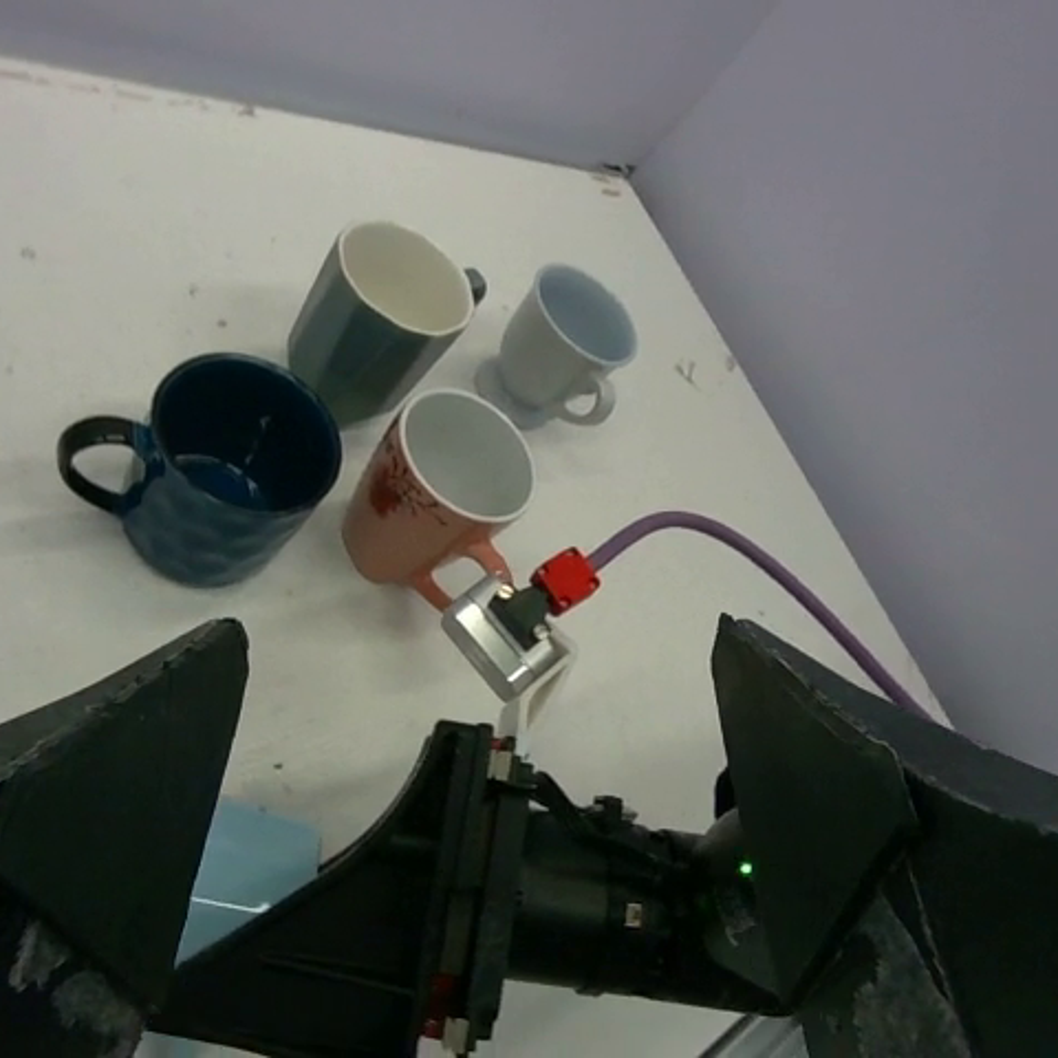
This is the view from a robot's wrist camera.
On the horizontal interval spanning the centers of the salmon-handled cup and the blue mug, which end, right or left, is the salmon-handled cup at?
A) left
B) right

B

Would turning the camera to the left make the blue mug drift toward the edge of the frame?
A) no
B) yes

A

